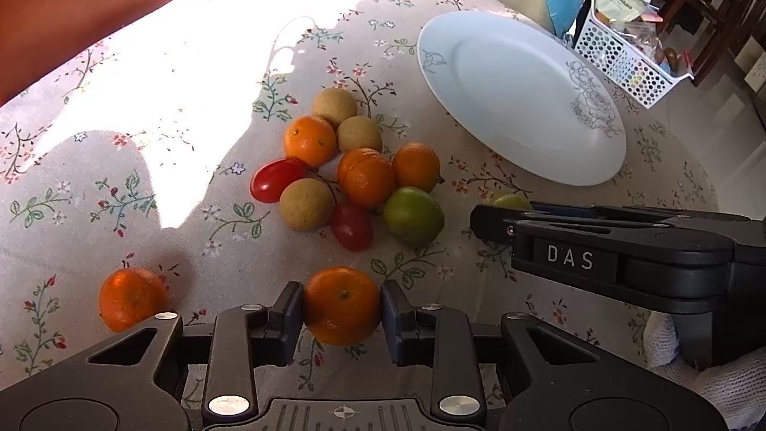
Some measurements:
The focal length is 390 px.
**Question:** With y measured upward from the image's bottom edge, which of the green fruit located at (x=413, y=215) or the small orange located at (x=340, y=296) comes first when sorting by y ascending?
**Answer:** The small orange

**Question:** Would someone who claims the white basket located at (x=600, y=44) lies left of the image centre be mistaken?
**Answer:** Yes

